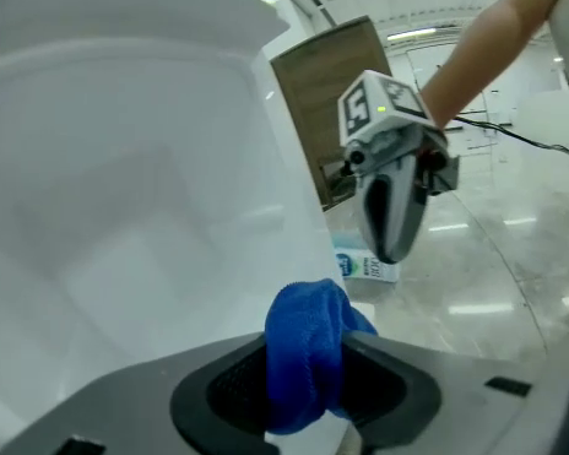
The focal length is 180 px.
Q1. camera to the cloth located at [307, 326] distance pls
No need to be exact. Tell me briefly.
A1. In this image, the depth of the cloth located at [307, 326] is roughly 3 inches.

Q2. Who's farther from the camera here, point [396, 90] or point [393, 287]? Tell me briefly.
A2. From the camera's viewpoint, the farther of point [396, 90] and point [393, 287] is point [393, 287].

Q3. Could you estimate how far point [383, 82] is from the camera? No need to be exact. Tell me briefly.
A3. Point [383, 82] has a depth from the camera of 6 inches.

